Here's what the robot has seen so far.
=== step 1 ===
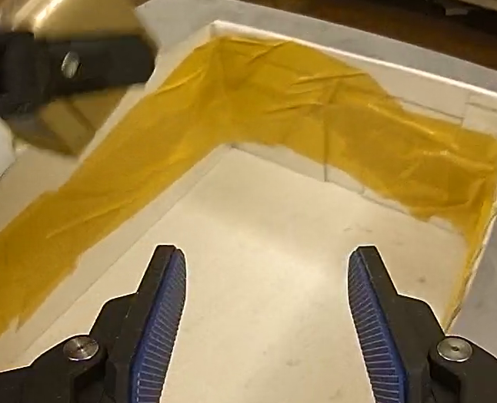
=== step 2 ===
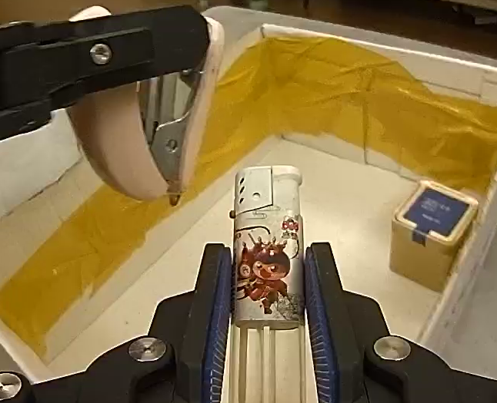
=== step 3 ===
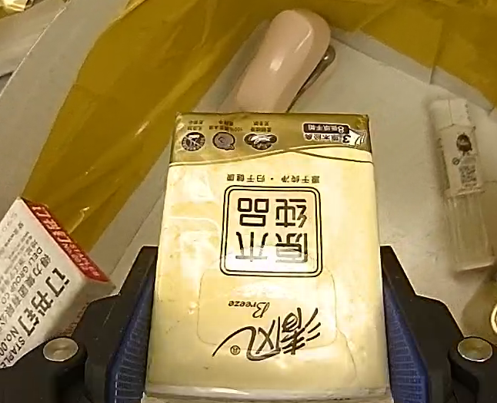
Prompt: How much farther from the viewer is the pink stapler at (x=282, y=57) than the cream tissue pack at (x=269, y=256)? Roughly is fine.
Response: I'd say 10 centimetres.

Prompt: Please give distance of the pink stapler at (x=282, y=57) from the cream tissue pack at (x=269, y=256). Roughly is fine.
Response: 12 centimetres or so.

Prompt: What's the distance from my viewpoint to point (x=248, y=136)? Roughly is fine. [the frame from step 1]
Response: The camera is 39 centimetres from point (x=248, y=136).

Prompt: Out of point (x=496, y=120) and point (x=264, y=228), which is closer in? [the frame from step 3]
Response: Point (x=264, y=228) is closer to the camera.

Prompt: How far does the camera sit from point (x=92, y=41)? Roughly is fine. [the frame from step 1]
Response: About 13 centimetres.

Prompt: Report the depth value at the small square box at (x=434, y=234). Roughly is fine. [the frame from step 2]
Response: 28 centimetres from the camera.

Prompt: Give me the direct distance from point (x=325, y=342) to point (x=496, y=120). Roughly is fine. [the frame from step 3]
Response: About 16 centimetres.

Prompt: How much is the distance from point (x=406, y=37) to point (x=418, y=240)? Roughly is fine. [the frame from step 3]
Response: Just about 9 centimetres.

